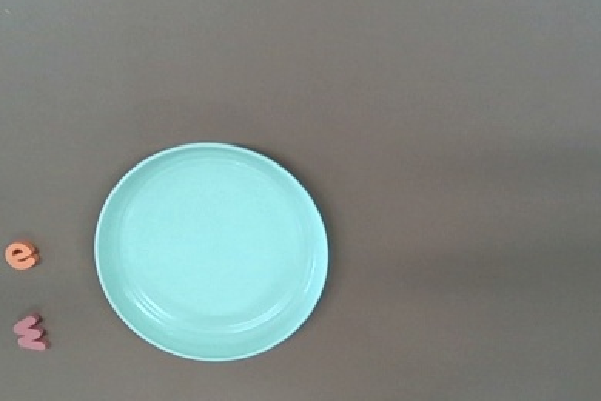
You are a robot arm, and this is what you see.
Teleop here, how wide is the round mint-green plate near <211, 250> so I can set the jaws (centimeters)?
19.8 centimeters
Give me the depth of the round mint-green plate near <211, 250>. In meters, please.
0.527 meters
